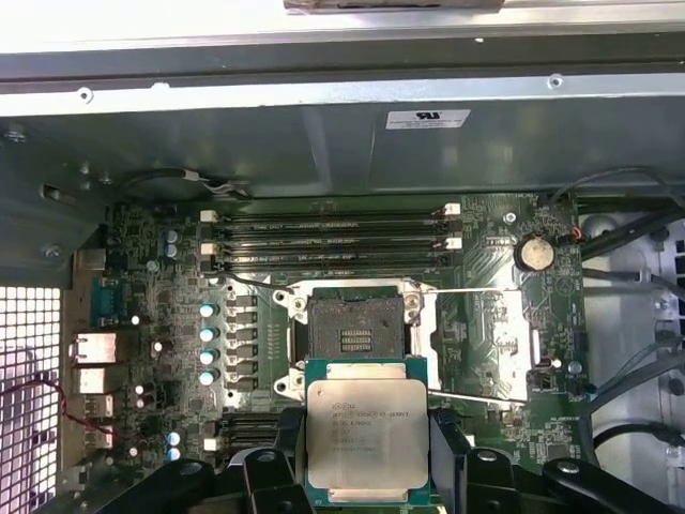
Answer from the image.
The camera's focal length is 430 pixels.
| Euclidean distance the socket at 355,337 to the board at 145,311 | 13.5 cm |
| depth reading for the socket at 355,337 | 26.1 cm |
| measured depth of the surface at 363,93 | 12.3 cm |
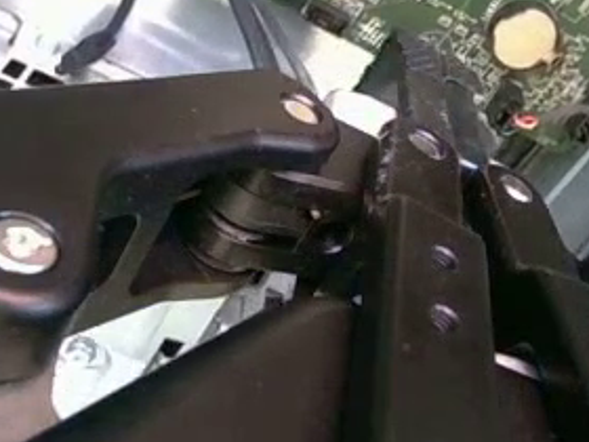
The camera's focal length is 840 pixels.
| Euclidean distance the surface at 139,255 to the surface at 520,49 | 17.9 cm |
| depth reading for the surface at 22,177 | 7.8 cm |
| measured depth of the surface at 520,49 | 24.7 cm |
